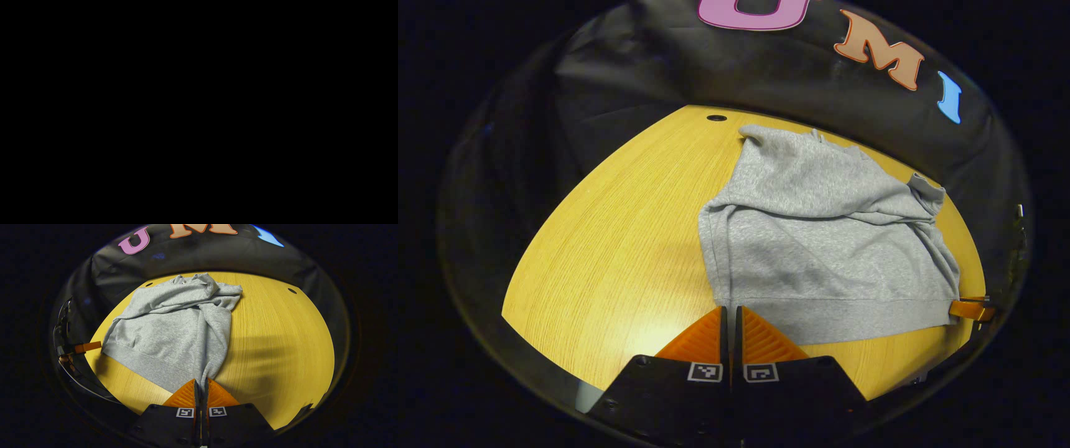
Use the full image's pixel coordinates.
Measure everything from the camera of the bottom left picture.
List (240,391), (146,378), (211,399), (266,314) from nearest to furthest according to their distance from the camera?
(211,399)
(240,391)
(146,378)
(266,314)

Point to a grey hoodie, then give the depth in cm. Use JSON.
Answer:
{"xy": [174, 332], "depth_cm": 22.6}

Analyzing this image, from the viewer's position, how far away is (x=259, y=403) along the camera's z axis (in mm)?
119

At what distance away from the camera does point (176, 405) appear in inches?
3.15

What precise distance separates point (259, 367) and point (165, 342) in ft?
0.663

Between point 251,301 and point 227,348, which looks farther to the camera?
point 251,301

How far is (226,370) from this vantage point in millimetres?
169

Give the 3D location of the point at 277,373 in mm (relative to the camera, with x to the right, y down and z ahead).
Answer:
(156, 78, 143)

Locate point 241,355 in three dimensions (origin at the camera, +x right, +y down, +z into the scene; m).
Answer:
(0.083, 0.038, 0.180)

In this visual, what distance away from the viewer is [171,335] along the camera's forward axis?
22.2 cm

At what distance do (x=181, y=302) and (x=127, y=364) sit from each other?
0.762 ft

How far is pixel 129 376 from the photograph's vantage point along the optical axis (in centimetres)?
18.5

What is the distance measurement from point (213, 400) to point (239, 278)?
0.527 meters

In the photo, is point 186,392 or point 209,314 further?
point 209,314

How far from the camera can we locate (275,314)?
22.3 cm

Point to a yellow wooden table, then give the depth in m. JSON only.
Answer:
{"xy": [280, 342], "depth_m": 0.177}

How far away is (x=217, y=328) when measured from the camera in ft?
0.632

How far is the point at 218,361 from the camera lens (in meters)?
0.166

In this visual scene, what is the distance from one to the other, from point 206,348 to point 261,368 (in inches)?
4.65
